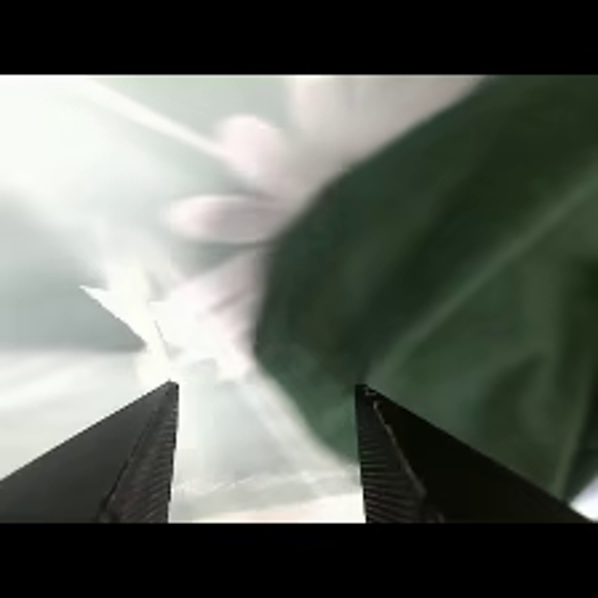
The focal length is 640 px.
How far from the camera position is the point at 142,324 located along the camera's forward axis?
165mm

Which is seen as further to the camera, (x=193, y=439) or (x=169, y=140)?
(x=193, y=439)

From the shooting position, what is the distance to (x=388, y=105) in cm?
16.9

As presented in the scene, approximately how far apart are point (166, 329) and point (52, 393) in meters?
0.03

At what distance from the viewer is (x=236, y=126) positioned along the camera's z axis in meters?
0.14

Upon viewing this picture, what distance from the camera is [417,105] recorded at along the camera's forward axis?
17.5 cm

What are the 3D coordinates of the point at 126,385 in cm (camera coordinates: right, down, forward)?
(-4.2, 2.1, 17.7)

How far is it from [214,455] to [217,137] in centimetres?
12.4

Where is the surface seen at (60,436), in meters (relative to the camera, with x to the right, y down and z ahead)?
(-0.059, 0.035, 0.175)

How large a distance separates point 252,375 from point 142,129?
9.8 centimetres

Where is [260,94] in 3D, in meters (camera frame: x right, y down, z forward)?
(-0.004, -0.048, 0.143)

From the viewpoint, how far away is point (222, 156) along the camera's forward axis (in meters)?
0.15

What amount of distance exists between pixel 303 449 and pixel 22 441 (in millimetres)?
125

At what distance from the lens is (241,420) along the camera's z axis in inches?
8.78

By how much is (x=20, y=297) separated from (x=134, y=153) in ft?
0.13

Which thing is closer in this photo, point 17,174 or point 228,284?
point 17,174

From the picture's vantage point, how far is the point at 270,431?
0.24 meters

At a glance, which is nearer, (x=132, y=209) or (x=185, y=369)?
(x=132, y=209)

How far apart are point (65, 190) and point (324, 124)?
2.61 inches

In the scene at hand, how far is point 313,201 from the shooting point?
0.17 m

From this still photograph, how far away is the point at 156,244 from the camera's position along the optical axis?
15.2cm
